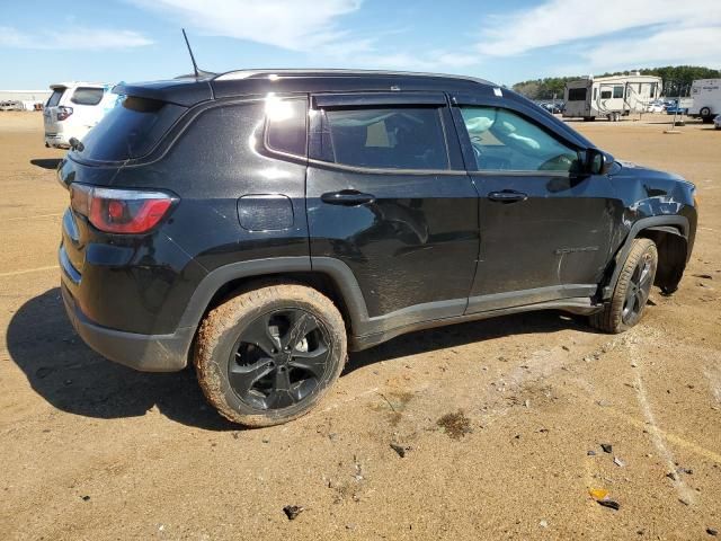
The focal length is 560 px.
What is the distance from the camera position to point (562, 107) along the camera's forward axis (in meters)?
49.0

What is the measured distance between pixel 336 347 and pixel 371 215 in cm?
77

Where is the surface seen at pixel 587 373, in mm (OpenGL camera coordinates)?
(1541, -700, -3809)

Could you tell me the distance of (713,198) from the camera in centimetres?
1020

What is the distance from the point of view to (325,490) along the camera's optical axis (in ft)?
8.63

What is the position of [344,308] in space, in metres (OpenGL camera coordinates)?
(-0.09, -0.22, -3.20)

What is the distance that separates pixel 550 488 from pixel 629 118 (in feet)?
170

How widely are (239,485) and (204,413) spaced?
71 centimetres

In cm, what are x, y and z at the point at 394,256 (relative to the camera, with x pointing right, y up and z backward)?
(19, 8, -316)

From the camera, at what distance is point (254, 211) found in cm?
275

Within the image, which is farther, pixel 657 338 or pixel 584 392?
pixel 657 338

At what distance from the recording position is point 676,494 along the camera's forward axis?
104 inches

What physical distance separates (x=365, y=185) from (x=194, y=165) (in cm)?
90

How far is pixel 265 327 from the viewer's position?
296 centimetres

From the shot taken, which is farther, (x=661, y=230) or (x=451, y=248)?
(x=661, y=230)

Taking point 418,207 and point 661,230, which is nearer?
point 418,207

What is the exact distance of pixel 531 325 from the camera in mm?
4656

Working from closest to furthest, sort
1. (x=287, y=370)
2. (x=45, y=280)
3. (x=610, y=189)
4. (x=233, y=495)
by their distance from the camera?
(x=233, y=495), (x=287, y=370), (x=610, y=189), (x=45, y=280)

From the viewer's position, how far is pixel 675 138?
2538 centimetres

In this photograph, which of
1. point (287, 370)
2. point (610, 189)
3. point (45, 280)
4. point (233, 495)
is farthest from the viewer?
point (45, 280)

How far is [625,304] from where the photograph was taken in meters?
4.41

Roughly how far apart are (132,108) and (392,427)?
2.23 m

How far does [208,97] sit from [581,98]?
4773 centimetres
